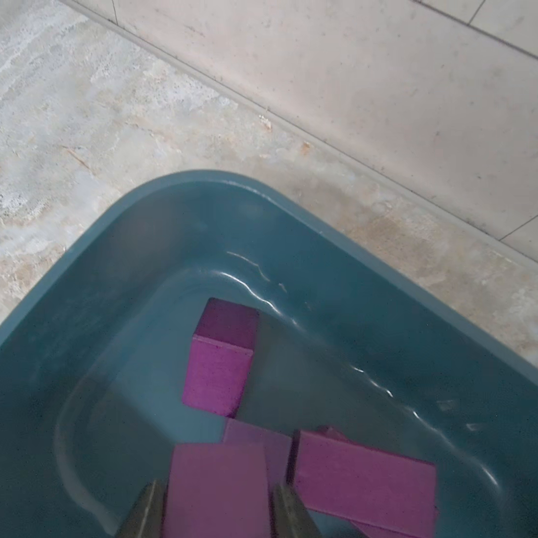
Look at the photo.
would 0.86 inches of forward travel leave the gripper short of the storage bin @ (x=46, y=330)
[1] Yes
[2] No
[1] Yes
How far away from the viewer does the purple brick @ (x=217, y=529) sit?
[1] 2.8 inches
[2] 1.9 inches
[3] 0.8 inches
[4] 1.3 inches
[1] 2.8 inches
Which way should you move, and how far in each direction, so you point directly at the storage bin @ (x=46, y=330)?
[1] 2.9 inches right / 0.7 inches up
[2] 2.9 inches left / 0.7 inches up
[2] 2.9 inches left / 0.7 inches up
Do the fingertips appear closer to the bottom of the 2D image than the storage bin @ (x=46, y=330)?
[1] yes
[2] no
[1] yes
